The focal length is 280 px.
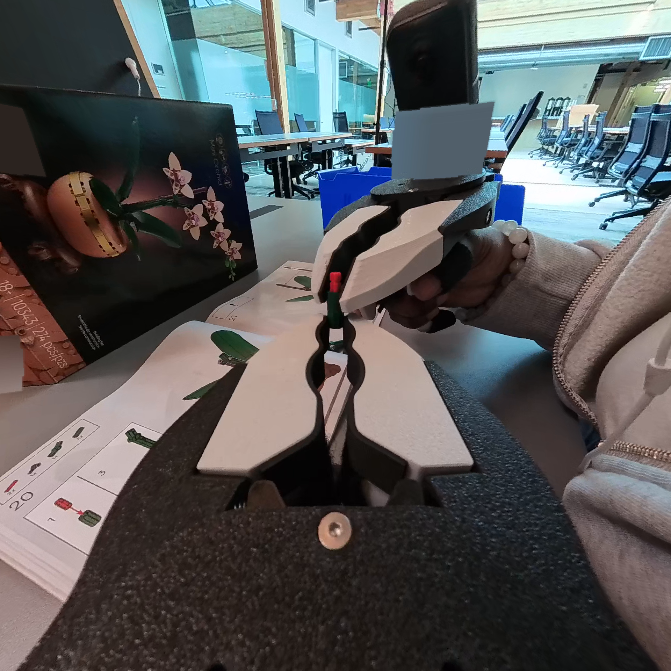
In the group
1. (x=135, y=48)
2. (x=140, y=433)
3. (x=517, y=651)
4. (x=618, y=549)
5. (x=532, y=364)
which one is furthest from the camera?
(x=135, y=48)

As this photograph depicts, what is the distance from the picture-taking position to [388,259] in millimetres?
118

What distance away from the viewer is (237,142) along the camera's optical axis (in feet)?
1.06

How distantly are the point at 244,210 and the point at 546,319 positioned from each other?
0.35 meters

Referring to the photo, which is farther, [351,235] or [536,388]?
[536,388]

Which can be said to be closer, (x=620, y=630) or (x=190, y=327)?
(x=620, y=630)

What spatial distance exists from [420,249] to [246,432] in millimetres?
98

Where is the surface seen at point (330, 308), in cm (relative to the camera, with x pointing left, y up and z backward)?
(0.2, 1.2, -12.3)

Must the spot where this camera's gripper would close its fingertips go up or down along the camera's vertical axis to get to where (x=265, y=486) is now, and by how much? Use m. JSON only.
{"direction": "down", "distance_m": 0.041}

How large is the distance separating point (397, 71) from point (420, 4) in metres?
0.03

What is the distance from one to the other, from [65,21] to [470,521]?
19.65 inches

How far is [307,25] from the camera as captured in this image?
4836mm

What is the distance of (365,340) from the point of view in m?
0.11

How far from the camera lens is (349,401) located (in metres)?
0.08

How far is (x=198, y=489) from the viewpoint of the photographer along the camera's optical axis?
0.06 m

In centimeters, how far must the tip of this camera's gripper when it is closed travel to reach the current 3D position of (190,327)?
19.0

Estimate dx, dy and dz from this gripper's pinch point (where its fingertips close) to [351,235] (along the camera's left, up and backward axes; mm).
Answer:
(-8, 41, 4)

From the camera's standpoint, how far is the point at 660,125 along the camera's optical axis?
2.46 m

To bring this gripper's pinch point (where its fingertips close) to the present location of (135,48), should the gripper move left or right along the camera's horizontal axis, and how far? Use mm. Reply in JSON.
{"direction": "left", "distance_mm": 234}

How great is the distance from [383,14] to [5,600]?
537.2 centimetres

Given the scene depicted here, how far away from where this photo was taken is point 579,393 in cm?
18.9

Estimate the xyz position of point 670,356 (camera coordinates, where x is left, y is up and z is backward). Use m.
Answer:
(-0.160, -0.010, -0.134)

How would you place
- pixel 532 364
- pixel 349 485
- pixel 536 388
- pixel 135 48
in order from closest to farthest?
pixel 349 485 → pixel 536 388 → pixel 532 364 → pixel 135 48

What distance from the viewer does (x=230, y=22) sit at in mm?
4093

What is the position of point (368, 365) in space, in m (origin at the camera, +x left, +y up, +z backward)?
(-0.011, -0.010, -0.094)

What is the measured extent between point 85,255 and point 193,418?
23.6 cm

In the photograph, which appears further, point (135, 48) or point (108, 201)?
point (135, 48)
